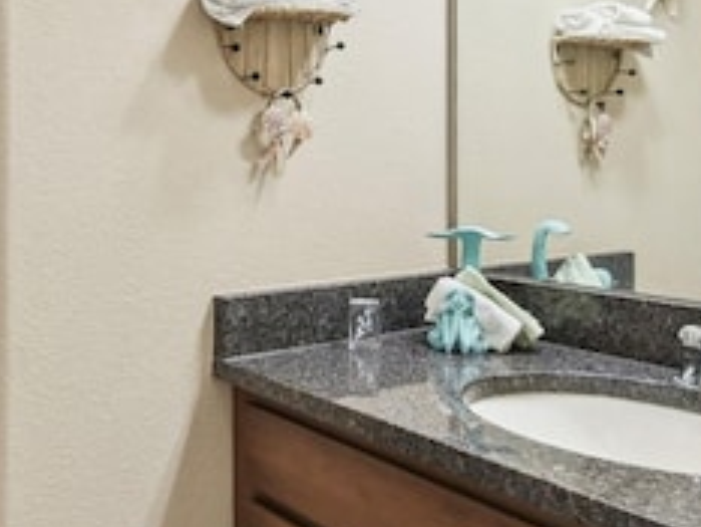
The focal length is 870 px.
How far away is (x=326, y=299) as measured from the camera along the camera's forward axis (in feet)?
5.24

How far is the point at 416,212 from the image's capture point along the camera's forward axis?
1.78 m

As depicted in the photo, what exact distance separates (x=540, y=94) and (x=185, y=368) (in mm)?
907

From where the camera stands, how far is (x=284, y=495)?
4.68 feet

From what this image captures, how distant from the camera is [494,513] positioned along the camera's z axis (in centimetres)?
112

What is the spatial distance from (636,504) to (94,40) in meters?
0.92

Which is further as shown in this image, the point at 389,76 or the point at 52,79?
the point at 389,76

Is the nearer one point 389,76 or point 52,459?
point 52,459

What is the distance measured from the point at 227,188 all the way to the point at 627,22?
0.80 meters

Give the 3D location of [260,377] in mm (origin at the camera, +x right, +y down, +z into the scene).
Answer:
(-151, 178, 1392)

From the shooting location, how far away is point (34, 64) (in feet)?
3.92

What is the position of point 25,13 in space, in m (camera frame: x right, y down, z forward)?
(-0.47, -0.36, 1.18)

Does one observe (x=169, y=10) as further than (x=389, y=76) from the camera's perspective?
No

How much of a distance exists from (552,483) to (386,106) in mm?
865

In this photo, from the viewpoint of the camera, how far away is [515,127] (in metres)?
1.84

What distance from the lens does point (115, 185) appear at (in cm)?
131

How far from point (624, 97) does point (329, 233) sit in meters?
0.60

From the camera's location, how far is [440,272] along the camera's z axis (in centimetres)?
182

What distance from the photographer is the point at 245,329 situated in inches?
58.2

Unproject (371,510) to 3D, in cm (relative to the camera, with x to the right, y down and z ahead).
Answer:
(2, 34, 127)

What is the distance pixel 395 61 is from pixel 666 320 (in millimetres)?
647
